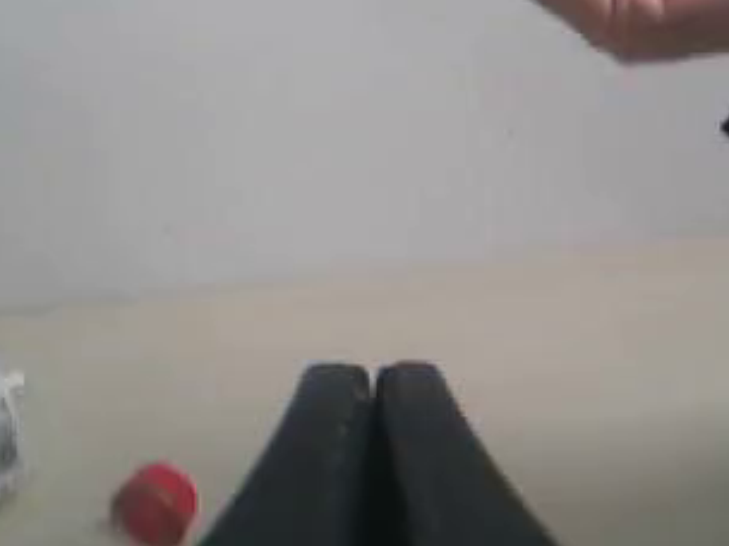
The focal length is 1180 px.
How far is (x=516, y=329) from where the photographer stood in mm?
667

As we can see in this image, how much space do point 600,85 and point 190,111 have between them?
24.4cm

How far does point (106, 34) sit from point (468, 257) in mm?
260

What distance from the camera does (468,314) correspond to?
687 millimetres

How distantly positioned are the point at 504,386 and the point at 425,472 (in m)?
0.525

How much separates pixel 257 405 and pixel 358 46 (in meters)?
0.213

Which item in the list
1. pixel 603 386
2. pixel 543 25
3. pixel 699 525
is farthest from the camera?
pixel 543 25

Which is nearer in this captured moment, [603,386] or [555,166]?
[603,386]

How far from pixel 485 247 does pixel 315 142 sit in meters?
0.128

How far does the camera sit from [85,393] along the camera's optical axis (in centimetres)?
65.2

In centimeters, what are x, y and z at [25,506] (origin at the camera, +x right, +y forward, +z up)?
(-15.6, 56.4, -10.6)

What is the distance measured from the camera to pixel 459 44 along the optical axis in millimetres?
679

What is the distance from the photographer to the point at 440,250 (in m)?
0.743

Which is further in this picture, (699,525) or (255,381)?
(255,381)

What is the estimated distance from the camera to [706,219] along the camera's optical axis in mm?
738

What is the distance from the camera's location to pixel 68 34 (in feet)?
2.206

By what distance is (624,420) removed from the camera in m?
0.578

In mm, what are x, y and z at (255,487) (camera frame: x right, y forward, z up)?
(-8, 94, -16)

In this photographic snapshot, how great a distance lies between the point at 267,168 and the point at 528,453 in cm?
25.1

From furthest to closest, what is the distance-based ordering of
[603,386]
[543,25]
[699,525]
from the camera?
[543,25] → [603,386] → [699,525]

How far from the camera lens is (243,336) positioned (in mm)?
692

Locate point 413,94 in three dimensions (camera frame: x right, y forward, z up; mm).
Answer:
(29, 694, 106)

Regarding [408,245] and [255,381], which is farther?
[408,245]
